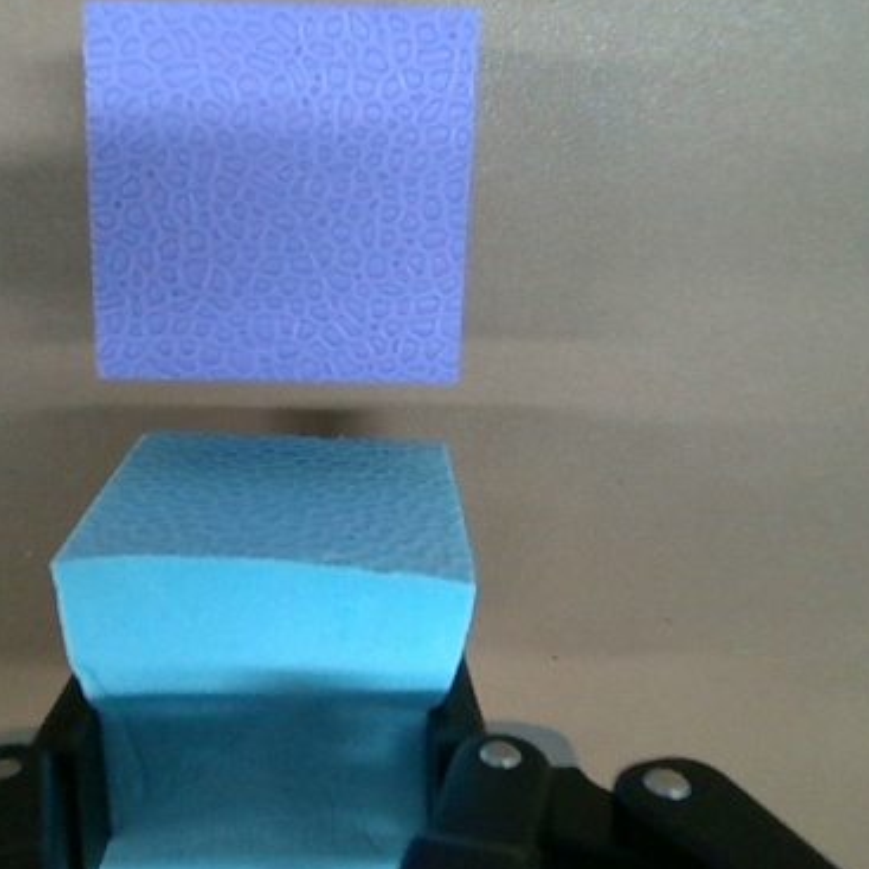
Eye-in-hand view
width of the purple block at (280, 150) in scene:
6 cm
